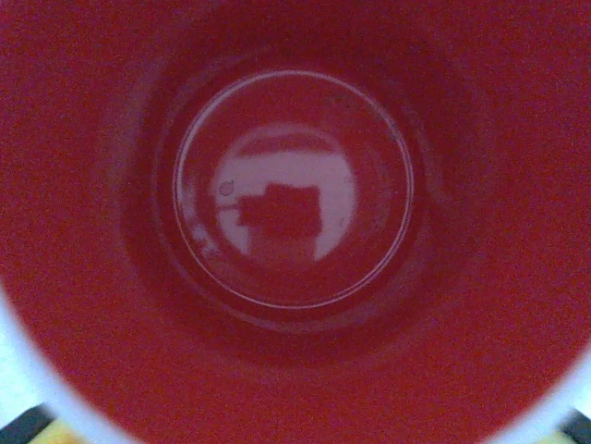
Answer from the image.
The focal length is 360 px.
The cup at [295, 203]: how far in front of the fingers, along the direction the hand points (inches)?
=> 1.3 inches
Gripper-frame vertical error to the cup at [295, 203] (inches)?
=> Up by 1.1 inches
